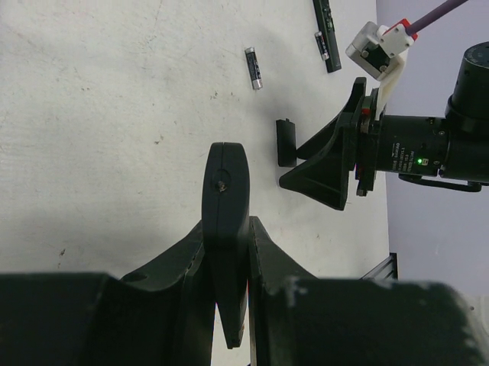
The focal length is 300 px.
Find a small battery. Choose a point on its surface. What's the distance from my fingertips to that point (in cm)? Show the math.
Where the fingertips would meet: pixel (232, 220), depth: about 14.9 cm
Small battery: pixel (254, 68), depth: about 31.9 cm
Forward = object depth - fingertip depth = 31.9 - 14.9 = 17.0 cm
Right of the fingertips: about 1.7 cm
Down from the fingertips: about -14.3 cm
Distance = sqrt(forward^2 + right^2 + down^2) = sqrt(17.0^2 + 1.7^2 + (-14.3)^2) = 22.3 cm
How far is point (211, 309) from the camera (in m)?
0.108
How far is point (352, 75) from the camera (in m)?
0.600
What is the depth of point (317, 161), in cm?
30.2
